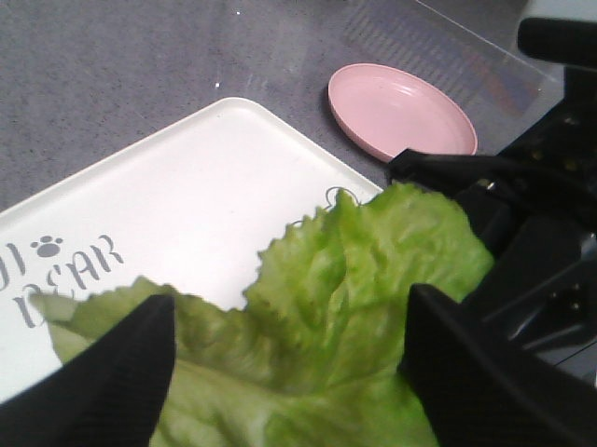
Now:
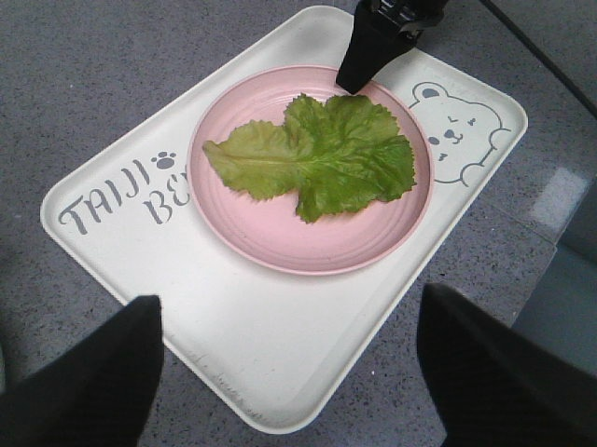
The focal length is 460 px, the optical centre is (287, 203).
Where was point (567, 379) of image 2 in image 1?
on the gripper
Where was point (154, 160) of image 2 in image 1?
[34, 246]
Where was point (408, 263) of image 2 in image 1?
hidden
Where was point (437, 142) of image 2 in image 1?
hidden
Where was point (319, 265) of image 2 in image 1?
hidden
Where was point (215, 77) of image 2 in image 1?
[122, 156]
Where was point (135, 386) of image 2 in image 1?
on the gripper
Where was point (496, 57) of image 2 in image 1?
hidden
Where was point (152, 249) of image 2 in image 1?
[17, 361]
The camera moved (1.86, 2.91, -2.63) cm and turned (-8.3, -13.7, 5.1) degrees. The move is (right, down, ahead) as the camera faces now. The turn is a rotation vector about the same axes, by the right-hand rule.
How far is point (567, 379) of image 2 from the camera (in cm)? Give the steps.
Same point in image 1: it moves with the camera, so can't triangulate
Depth by eye ≈ 7.4 cm
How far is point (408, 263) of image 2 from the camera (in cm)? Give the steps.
Same point in image 1: hidden, so can't triangulate
Depth by eye ≈ 36.0 cm
